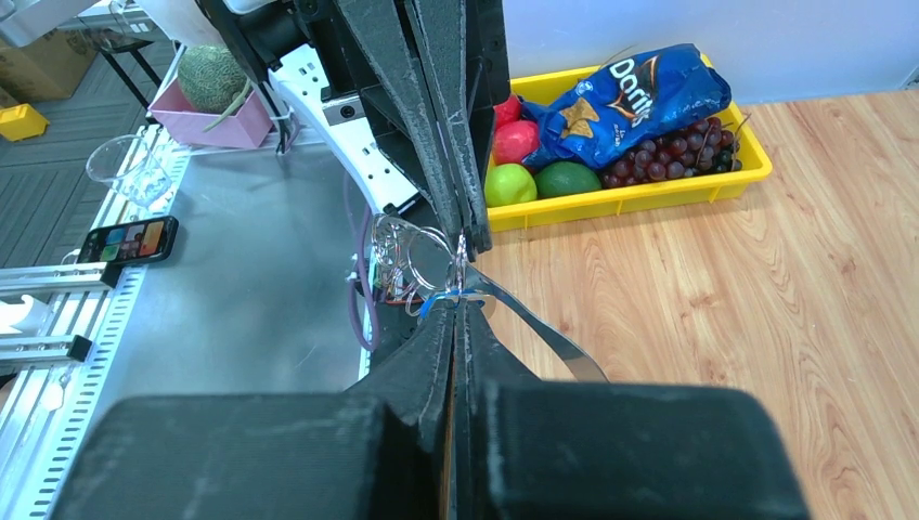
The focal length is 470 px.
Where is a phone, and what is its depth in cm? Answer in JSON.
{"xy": [136, 243], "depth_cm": 68.3}
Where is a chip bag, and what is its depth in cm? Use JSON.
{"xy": [652, 92], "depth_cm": 60.3}
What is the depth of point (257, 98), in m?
0.736
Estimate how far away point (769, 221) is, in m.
0.597
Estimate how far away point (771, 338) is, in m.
0.520
